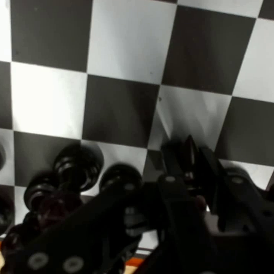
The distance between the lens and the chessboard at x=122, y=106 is 15.6 cm.
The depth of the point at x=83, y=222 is 9.7 cm.
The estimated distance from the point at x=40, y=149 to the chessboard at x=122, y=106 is 5.8 cm.
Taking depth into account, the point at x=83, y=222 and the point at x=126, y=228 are 3.0 cm apart.
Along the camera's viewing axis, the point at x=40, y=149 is 16.8 cm out.
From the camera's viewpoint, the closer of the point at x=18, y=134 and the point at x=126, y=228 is the point at x=126, y=228.
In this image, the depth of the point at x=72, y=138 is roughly 16.5 cm.
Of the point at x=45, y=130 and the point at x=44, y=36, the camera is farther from the point at x=45, y=130.
